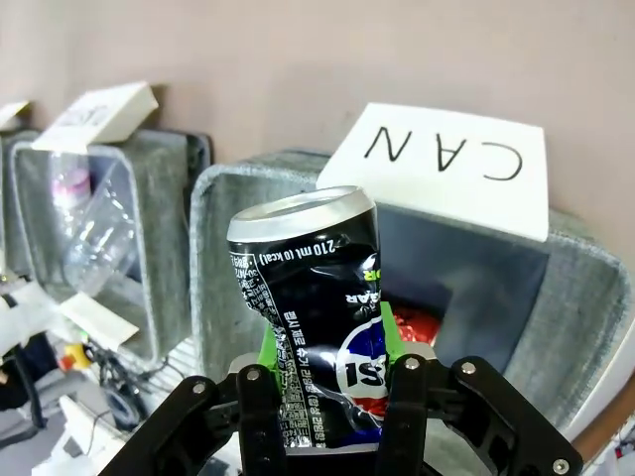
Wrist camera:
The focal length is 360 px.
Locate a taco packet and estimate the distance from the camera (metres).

can't see any taco packet

Relative to the camera, is point [479, 20] nearer than point [81, 238]? Reply YES or NO.

YES

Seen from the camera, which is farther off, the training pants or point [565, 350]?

not in view

Can the camera see the CAN basket right now? Reply YES or NO.

YES

Tell me the distance between the camera and point [519, 343].

0.265 m

